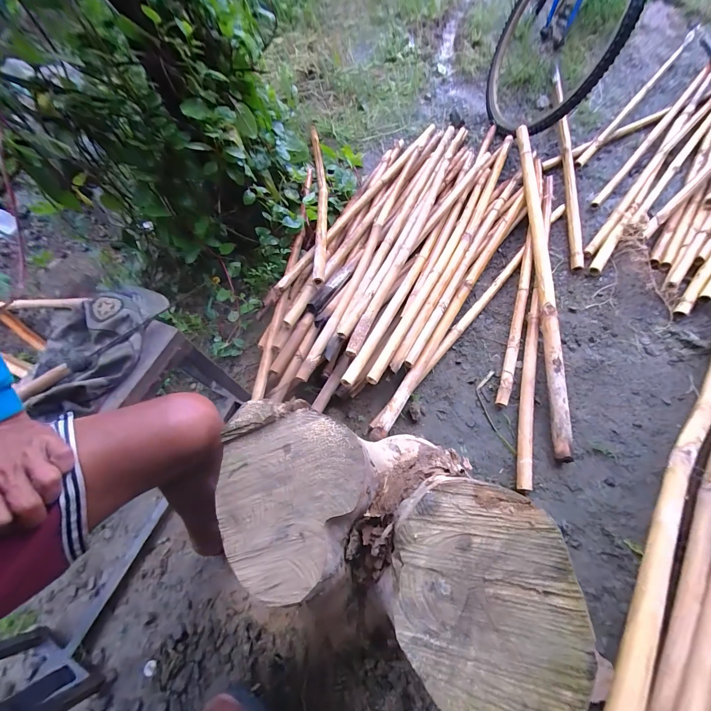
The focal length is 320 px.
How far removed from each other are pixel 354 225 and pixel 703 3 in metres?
2.180

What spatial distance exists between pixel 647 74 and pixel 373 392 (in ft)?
6.715

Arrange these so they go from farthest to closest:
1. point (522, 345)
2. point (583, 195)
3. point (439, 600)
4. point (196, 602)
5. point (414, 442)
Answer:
point (583, 195), point (522, 345), point (196, 602), point (414, 442), point (439, 600)

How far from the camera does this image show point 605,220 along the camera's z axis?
110.1cm

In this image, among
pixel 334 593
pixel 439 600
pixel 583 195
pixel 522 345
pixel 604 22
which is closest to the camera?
pixel 439 600

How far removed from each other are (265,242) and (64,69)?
21.33 inches

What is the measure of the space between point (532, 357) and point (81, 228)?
184.3cm

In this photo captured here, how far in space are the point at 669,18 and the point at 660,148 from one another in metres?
1.191

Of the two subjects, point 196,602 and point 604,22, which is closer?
point 196,602

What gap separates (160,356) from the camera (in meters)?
0.520

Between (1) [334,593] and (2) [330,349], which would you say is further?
(2) [330,349]

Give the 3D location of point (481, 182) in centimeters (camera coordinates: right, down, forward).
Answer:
(46.8, -64.3, 118.3)

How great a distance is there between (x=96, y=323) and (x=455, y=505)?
0.598 m

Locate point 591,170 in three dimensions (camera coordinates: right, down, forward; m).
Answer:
(0.914, -0.715, 1.232)

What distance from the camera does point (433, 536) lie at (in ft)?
1.125

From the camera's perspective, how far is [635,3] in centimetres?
86.8

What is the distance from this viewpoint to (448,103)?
1494 mm

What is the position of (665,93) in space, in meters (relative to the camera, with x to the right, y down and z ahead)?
(1.358, -1.147, 1.394)

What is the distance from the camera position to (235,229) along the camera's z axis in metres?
1.060

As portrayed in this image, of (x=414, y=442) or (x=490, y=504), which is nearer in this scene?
(x=490, y=504)

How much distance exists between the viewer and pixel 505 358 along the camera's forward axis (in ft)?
2.846

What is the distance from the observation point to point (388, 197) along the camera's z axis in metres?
1.122

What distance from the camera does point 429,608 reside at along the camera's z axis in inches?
12.76
